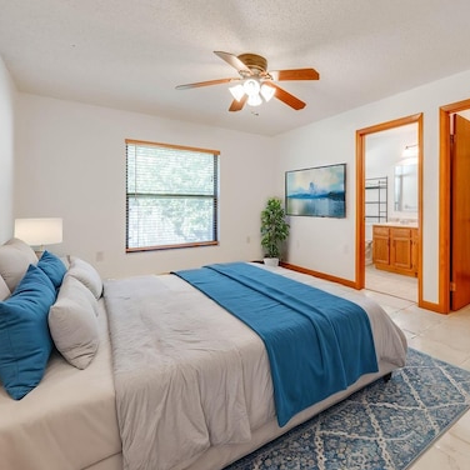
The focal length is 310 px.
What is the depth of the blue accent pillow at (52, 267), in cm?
206.7
